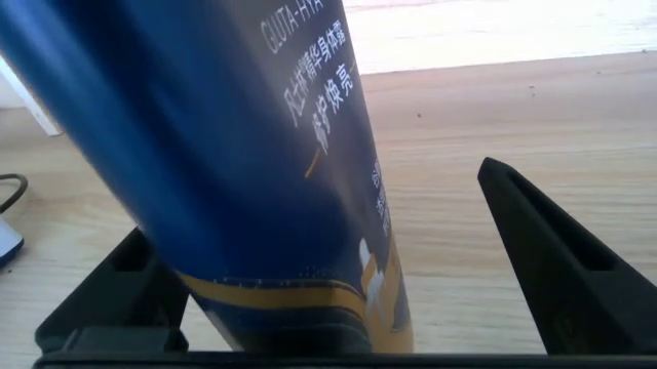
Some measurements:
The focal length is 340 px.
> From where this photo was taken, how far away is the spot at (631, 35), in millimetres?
304 mm
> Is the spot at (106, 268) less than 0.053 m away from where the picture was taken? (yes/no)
no
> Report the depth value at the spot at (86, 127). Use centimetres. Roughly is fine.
4 cm
